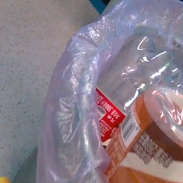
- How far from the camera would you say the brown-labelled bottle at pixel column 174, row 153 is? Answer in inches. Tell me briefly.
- Looks like 4.0 inches.
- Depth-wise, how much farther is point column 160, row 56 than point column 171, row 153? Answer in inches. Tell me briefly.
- About 6.0 inches further away.
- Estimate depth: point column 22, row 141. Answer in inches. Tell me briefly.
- Around 16.0 inches.
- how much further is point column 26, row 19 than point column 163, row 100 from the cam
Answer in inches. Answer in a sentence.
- Point column 26, row 19 is 17.8 inches farther back.
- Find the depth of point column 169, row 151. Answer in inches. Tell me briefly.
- About 4.0 inches.
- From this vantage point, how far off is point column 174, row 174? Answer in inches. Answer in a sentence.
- I'd say 4.1 inches.
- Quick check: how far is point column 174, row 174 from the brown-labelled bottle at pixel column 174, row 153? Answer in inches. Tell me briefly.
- Estimated: 0.4 inches.
